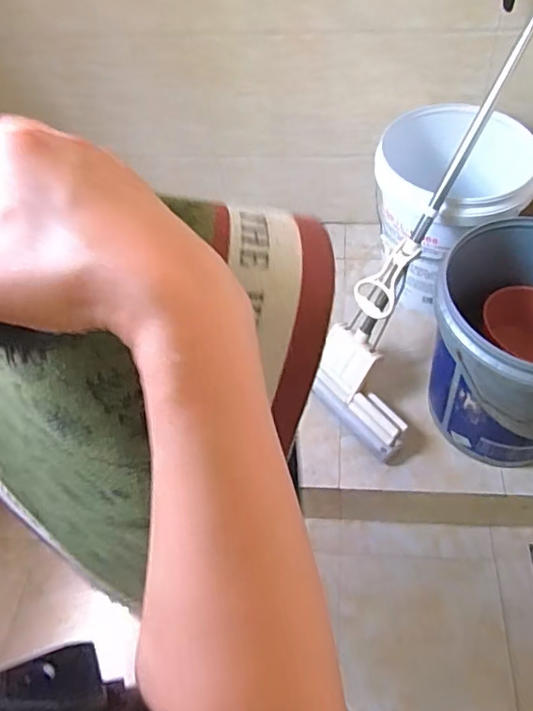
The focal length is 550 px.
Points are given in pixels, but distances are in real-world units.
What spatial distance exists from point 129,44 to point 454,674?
130.0cm

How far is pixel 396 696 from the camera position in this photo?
3.335 ft

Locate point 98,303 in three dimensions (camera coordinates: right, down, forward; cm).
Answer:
(-5.2, -1.8, 18.0)

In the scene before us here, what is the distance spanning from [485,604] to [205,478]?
1.052 meters

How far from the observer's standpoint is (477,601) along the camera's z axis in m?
1.061

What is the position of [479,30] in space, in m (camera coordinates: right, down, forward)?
(0.403, -0.614, 0.918)

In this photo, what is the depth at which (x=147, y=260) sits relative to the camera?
17.8 cm

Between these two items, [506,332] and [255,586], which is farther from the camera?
[506,332]

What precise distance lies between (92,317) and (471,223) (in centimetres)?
87.9

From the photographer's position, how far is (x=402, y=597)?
43.25 inches

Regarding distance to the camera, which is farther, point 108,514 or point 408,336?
point 408,336

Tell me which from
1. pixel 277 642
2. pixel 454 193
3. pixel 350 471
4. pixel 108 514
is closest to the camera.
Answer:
pixel 277 642

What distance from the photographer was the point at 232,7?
3.175 ft

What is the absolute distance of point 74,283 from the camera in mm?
179

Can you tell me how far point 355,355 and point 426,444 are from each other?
218 mm

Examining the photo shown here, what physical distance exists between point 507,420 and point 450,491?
201 mm

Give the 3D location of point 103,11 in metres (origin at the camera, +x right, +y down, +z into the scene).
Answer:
(-0.316, -0.669, 1.008)

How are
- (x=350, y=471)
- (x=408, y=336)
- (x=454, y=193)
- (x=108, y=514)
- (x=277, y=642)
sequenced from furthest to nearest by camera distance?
(x=408, y=336) → (x=350, y=471) → (x=454, y=193) → (x=108, y=514) → (x=277, y=642)

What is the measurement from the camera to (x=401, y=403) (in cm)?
112.2

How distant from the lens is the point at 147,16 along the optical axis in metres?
1.006

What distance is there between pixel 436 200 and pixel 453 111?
299 millimetres

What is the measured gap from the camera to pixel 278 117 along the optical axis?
1149 mm

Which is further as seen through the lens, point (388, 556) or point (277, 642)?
point (388, 556)
